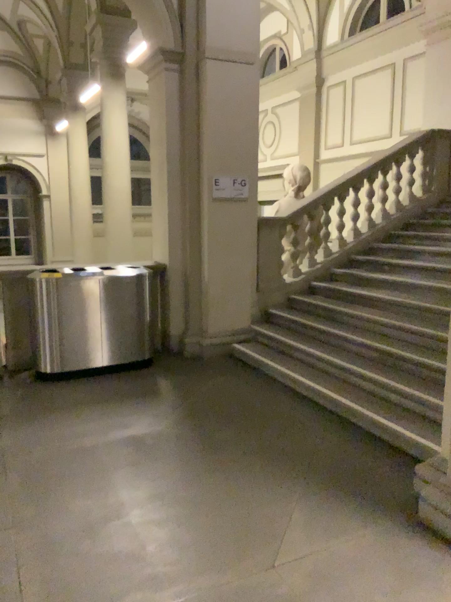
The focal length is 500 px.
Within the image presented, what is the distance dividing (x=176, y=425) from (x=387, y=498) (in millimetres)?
1584

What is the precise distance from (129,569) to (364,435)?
1962mm

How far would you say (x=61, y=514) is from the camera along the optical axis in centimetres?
260

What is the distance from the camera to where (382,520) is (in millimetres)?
2570

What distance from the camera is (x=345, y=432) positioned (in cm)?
359

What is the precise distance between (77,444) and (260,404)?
1.49 m

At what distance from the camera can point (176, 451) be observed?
10.8 feet

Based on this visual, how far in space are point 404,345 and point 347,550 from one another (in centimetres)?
232

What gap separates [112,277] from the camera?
15.8 feet

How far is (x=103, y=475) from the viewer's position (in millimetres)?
2994

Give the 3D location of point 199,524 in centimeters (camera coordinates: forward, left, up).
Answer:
(252, 12, -115)

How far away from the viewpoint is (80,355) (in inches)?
190

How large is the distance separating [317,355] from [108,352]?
203cm

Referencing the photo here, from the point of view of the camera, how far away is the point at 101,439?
3.47 meters

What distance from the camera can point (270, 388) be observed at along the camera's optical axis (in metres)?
4.52

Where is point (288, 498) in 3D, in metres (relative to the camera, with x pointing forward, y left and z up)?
(2.75, -0.35, -1.12)

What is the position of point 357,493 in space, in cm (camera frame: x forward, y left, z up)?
(280, -74, -111)

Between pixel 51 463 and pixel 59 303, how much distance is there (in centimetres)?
184
